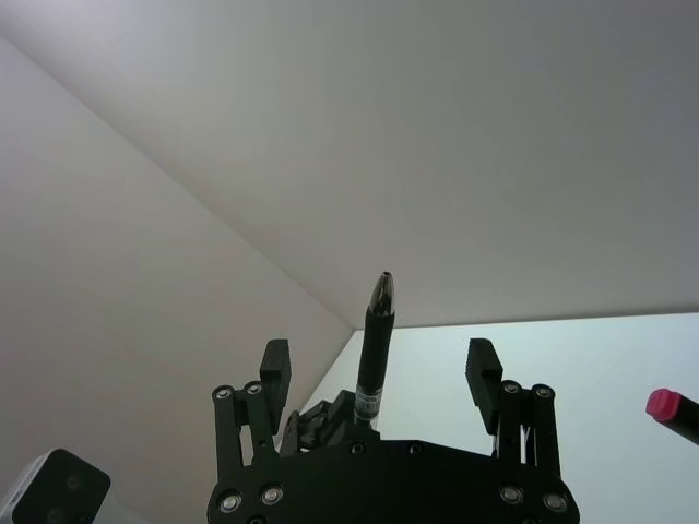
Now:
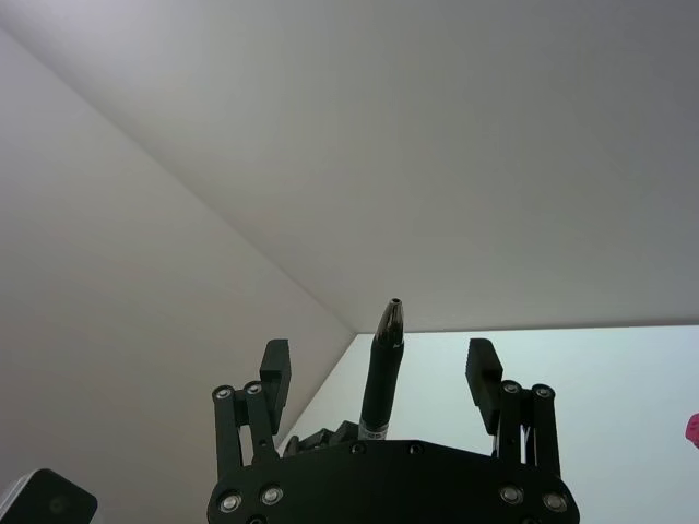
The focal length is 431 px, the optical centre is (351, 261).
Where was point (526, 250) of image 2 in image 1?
[522, 243]
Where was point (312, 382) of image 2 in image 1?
[312, 379]
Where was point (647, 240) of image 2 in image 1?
[638, 231]
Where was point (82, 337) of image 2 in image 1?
[81, 338]
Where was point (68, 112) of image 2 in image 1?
[63, 113]
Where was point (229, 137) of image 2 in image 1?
[226, 135]
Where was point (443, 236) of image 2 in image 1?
[440, 231]
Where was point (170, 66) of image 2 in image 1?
[166, 65]
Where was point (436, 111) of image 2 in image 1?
[430, 107]
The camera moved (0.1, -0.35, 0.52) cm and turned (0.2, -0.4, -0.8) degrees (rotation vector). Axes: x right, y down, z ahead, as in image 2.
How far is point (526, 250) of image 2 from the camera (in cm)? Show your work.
Same point in image 1: (522, 243)
Lens distortion: small
Without the rotation = (522, 243) rotated by (-0.2, 0.4, 0.8) degrees = (526, 247)
Disparity in y = 247 - 250 = -3 px, too small to triangulate
Depth by eye ≈ 42.7 cm
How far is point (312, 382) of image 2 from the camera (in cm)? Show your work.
Same point in image 1: (312, 379)
Lens distortion: small
Without the rotation = (312, 379) rotated by (-0.2, 0.4, 0.8) degrees = (313, 380)
Disparity in y = 380 - 382 = -2 px, too small to triangulate
Depth by eye ≈ 93.6 cm
